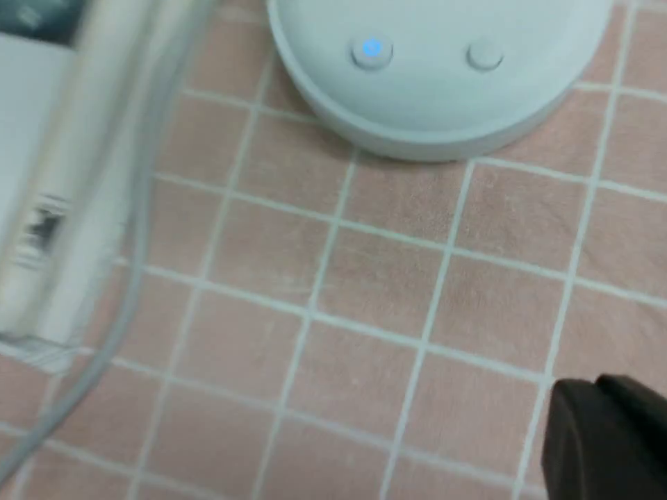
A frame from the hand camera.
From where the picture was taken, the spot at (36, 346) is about 27.6 cm away.
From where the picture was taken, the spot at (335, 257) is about 26.6 cm away.
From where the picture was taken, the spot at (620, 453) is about 8.7 cm away.
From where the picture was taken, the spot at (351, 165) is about 27.2 cm away.
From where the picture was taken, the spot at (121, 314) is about 27.2 cm away.
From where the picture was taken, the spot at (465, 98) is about 24.2 cm away.
